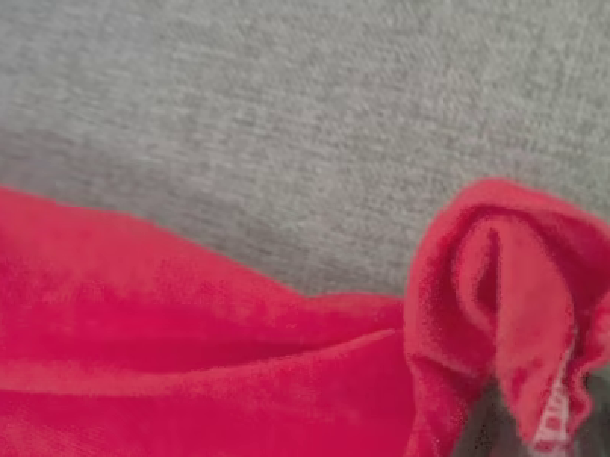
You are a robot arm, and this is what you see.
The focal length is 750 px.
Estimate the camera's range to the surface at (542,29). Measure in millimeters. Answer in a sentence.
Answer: In camera coordinates, the surface at (542,29) has a depth of 102 mm.
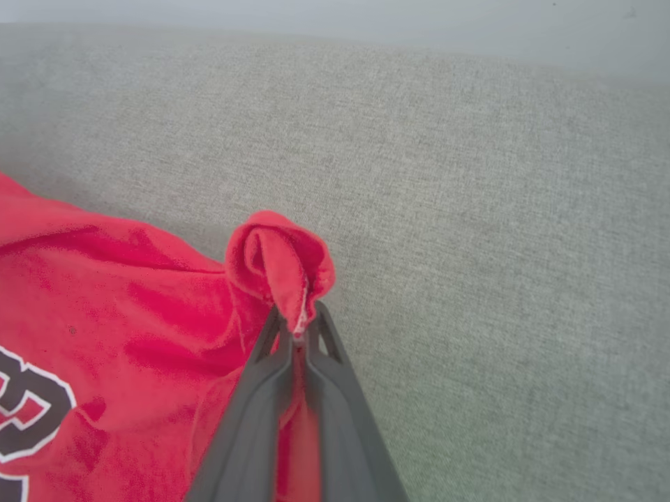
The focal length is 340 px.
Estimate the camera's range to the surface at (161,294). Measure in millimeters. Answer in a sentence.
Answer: In camera coordinates, the surface at (161,294) has a depth of 151 mm.
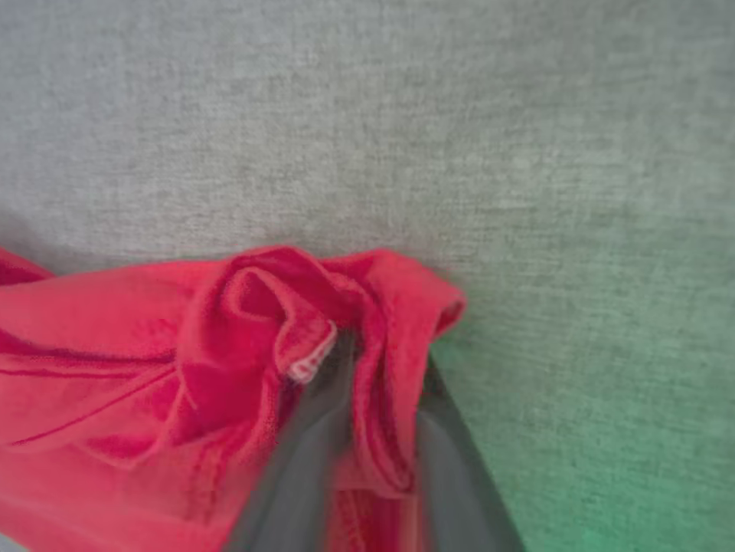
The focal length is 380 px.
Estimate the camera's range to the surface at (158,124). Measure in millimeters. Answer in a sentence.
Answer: In camera coordinates, the surface at (158,124) has a depth of 97 mm.
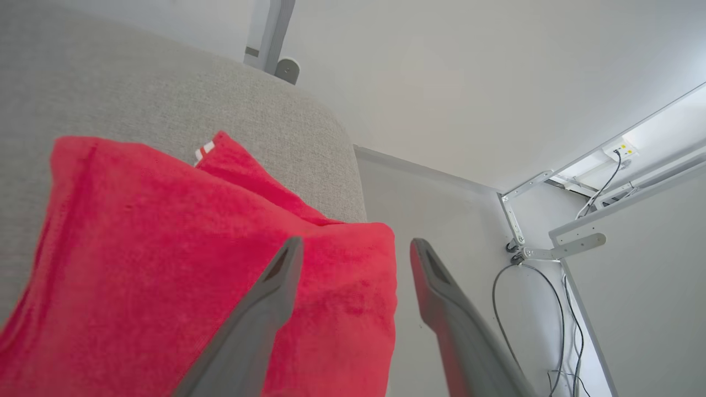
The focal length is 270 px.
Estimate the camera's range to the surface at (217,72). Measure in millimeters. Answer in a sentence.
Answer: In camera coordinates, the surface at (217,72) has a depth of 297 mm.
